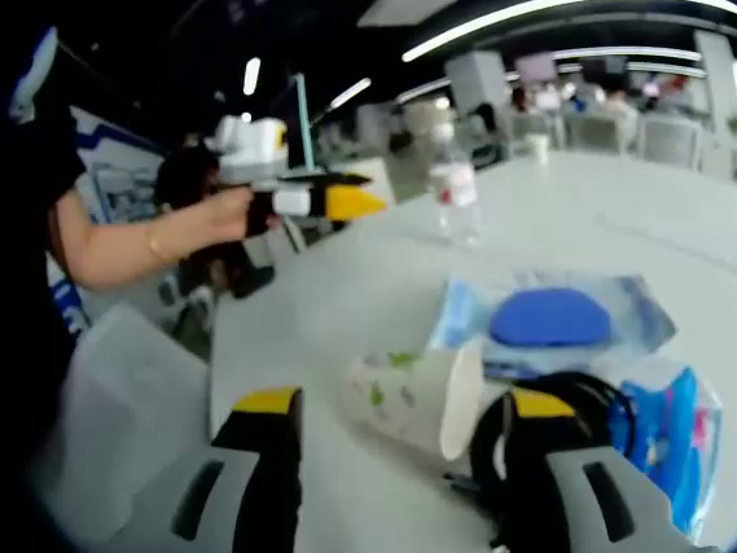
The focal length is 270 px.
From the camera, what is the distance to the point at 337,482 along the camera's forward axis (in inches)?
6.05

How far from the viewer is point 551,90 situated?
2115 millimetres

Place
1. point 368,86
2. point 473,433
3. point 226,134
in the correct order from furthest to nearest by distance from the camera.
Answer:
point 368,86
point 226,134
point 473,433

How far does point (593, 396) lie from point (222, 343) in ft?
1.465

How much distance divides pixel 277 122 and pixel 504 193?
47.5 cm

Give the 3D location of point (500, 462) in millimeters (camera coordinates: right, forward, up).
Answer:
(78, 127, -117)

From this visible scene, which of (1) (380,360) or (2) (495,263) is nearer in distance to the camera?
(1) (380,360)

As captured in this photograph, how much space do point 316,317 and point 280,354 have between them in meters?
0.069

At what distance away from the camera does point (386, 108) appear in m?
4.789

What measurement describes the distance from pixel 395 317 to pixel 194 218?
248 mm

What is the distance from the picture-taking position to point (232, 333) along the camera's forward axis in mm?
386

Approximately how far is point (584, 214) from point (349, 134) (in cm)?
545.0

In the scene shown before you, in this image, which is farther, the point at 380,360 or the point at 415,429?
the point at 380,360

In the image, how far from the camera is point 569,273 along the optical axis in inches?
9.08

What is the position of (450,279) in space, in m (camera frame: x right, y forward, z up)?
(0.082, 0.270, -0.003)

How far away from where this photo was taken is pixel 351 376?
17.4 cm

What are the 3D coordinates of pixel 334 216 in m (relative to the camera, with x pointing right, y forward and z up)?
(-0.030, 0.238, 0.052)

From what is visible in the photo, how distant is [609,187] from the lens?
396mm

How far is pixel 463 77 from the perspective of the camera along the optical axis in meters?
4.240

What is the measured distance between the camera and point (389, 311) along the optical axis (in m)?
0.310

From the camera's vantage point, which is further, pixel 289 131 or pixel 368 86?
pixel 368 86

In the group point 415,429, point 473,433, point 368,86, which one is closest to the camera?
point 415,429

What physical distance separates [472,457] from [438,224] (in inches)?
16.18
